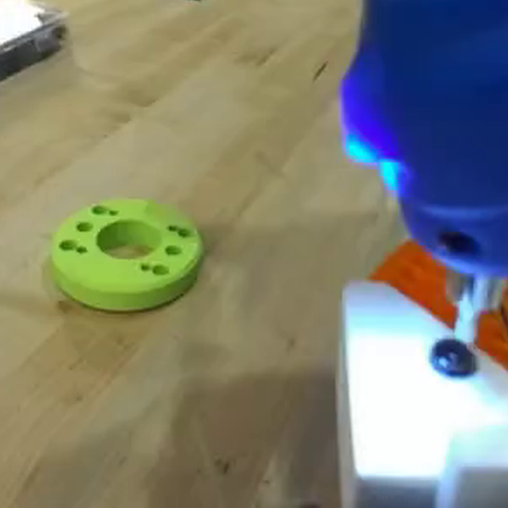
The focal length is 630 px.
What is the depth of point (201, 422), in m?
0.320
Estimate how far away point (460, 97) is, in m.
0.081
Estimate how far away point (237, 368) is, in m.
0.350
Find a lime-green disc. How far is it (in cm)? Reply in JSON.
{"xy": [127, 242], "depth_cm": 41.0}
